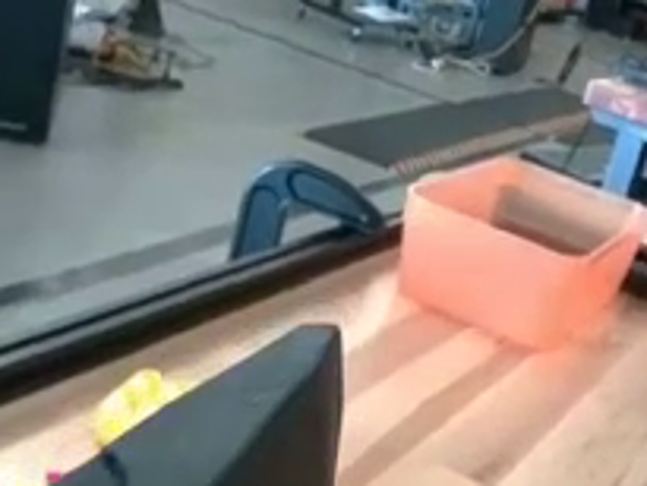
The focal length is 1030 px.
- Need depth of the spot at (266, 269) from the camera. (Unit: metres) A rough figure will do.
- The camera is 0.62 metres from the spot at (266, 269).
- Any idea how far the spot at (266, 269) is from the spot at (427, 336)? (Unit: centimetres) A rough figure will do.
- Close to 10 centimetres.
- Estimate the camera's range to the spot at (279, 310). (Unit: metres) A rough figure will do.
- 0.61 metres or so.
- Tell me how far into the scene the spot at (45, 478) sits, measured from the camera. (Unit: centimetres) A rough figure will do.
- The spot at (45, 478) sits about 42 centimetres away.
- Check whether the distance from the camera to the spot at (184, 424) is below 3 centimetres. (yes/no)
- no
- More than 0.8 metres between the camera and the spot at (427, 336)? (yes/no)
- no
